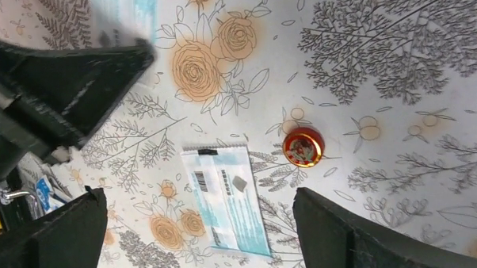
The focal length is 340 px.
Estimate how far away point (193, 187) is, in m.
0.291
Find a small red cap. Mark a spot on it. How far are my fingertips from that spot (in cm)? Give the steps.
Where the fingertips would meet: pixel (200, 194), depth ≈ 14.9 cm
Small red cap: pixel (303, 143), depth ≈ 21.6 cm
Forward = object depth - fingertip depth = 21.6 - 14.9 = 6.7 cm
Right of the fingertips ≈ 6.4 cm
Down from the fingertips ≈ -2.4 cm
Total distance = √(forward² + right² + down²) = √(6.7² + 6.4² + (-2.4)²) = 9.6 cm
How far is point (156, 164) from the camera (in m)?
0.309
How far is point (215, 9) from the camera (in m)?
0.218
